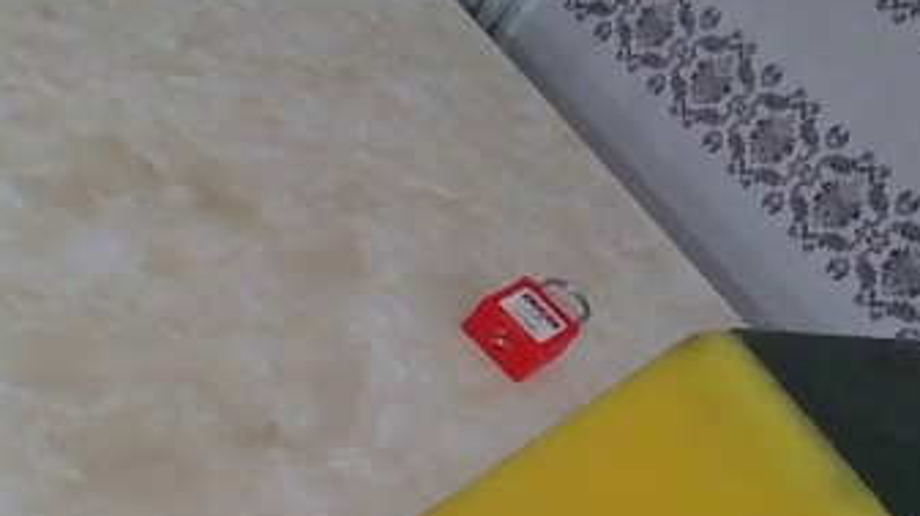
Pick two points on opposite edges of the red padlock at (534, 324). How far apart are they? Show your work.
Actual size ≈ 3.9 cm
Endpoints: (500, 290), (560, 350)
Size in the image = √((560 - 500)² + (350 - 290)²) = 85 px
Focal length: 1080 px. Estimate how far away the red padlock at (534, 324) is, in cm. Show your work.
Depth = focal length × actual size / size in the image = 1080 × 3.9 / 85 = 49.6 cm
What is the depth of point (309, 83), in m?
0.606
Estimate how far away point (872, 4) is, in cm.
64.0
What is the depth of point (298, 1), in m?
0.672
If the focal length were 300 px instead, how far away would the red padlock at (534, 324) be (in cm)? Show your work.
Depth = focal length × actual size / size in the image = 300 × 3.9 / 85 = 13.8 cm
